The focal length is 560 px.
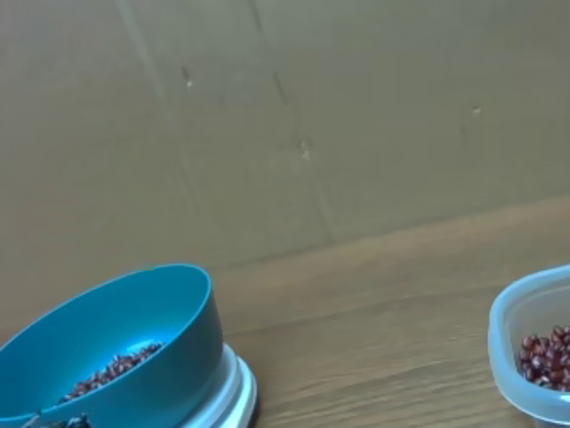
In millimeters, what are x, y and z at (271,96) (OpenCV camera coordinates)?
(-12, -126, 617)

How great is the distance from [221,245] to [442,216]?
272 millimetres

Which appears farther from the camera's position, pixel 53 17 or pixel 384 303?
pixel 53 17

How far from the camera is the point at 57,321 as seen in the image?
0.461 metres

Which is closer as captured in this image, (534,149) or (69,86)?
(534,149)

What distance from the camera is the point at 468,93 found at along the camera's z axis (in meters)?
0.556

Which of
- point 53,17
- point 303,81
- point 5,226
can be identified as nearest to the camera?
point 303,81

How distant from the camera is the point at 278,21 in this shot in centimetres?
58.5

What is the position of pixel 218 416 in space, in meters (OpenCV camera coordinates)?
(-0.044, 0.138, 0.380)

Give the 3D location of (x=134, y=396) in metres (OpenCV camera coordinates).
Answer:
(-0.087, 0.107, 0.336)

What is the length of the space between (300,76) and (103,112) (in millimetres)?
236

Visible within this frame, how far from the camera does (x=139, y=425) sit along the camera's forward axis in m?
0.346

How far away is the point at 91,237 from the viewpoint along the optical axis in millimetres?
749

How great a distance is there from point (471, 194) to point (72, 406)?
440 millimetres

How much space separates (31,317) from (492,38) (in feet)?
2.222

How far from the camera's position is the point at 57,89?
683mm

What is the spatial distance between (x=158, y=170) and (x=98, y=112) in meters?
0.091

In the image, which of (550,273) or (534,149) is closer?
(550,273)

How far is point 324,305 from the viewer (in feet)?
1.748

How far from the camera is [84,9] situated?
2.093 ft

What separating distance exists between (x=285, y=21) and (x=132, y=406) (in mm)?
405

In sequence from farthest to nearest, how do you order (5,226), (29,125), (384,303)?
(5,226) → (29,125) → (384,303)

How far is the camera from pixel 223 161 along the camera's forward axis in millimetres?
660
